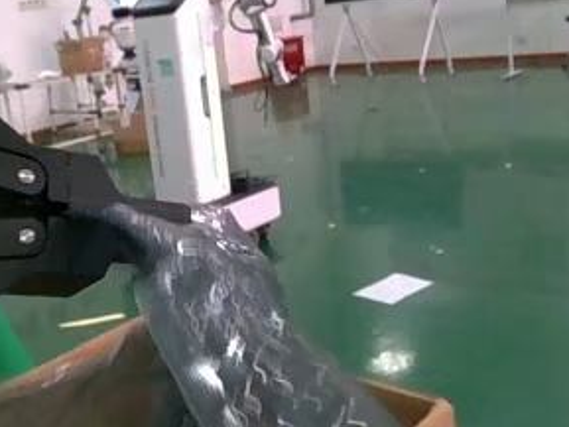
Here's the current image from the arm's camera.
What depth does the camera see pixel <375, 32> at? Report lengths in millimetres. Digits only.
7133
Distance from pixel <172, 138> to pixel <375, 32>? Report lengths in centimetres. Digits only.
436.4
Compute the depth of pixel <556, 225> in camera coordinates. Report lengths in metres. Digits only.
3.318
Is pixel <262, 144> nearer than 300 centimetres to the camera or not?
no
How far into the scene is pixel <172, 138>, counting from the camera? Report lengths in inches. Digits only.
125.5
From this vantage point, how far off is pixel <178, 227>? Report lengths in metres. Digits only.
0.177
